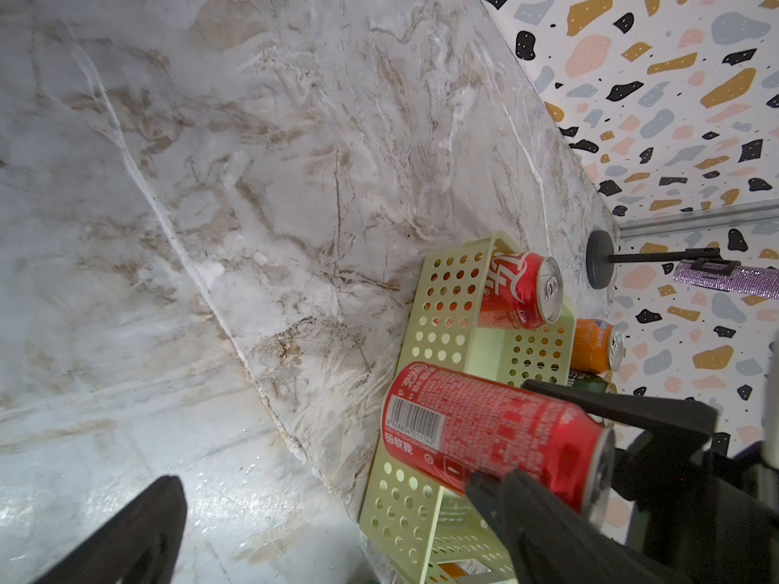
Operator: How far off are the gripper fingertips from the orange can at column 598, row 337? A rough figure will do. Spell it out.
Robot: Four hundred twenty-six millimetres
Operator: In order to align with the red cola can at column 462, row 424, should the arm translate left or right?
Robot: Right
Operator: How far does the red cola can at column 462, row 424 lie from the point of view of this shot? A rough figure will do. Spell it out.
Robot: One hundred seventy millimetres
